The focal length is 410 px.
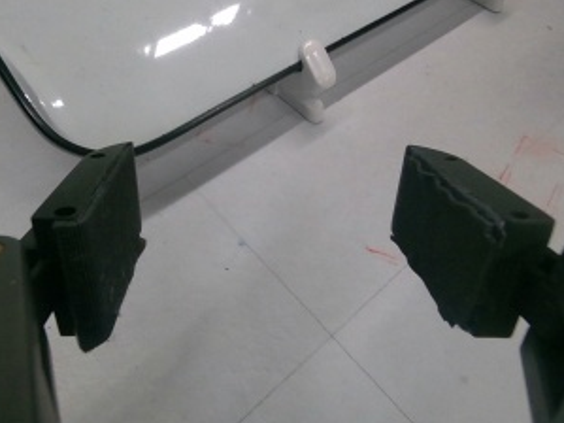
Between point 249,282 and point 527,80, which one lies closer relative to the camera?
point 249,282

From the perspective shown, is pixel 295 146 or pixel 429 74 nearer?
pixel 295 146

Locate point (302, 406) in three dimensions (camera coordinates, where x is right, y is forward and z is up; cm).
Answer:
(0.7, 13.7, -6.5)

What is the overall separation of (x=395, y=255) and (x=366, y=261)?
13 mm

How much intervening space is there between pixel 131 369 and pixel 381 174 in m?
0.136

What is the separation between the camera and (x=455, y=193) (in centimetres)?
8.9

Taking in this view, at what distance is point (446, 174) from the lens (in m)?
0.094

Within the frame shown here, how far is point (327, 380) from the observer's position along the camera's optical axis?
5.62 inches

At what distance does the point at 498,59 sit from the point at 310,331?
0.688 feet

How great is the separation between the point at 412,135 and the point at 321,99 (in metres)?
0.050

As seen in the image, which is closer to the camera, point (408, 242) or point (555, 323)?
point (555, 323)

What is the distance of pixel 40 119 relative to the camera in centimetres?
13.1

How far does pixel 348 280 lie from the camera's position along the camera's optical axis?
16.5cm

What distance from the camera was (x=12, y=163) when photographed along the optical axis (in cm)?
17.4

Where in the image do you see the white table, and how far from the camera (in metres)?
(297,297), 0.158 metres

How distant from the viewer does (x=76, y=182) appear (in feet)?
0.275

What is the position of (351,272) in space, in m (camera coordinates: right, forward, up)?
(0.027, 0.167, -0.025)

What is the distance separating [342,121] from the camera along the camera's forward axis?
0.213m
